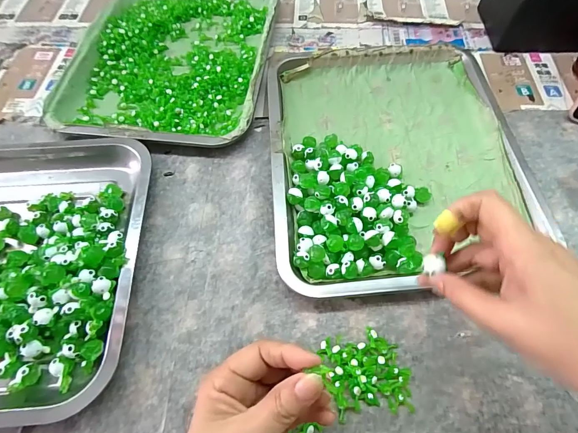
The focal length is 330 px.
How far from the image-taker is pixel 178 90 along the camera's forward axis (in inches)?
15.90

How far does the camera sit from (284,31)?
1.542 feet

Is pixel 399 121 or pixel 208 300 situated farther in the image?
pixel 399 121

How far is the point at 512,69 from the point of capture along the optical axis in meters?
0.418

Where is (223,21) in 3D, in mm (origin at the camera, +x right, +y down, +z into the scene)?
(-94, -283, 475)

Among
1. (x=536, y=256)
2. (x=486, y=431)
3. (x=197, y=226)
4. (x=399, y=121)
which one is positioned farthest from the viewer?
(x=399, y=121)

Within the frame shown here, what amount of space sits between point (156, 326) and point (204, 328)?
0.043 m

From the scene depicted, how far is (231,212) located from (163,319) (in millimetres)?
117

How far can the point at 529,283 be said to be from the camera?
0.546ft

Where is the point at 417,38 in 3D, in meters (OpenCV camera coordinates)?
(0.181, -0.250, 0.450)

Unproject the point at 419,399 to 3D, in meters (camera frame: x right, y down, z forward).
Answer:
(0.103, 0.144, 0.259)

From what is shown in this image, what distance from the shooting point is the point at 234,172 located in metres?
0.364

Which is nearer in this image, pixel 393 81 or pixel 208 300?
pixel 208 300

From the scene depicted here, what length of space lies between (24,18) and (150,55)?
23.1cm

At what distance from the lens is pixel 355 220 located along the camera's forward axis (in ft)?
0.982

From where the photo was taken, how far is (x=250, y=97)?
15.14 inches

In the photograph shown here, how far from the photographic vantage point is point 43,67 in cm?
45.3

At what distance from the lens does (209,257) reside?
321mm

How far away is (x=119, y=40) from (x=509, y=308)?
521 millimetres

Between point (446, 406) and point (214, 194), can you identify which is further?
point (214, 194)

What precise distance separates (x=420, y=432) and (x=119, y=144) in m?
0.387

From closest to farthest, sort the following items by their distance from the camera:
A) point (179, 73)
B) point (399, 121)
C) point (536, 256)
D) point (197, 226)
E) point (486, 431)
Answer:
1. point (536, 256)
2. point (486, 431)
3. point (197, 226)
4. point (399, 121)
5. point (179, 73)

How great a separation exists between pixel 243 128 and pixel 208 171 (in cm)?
6.1
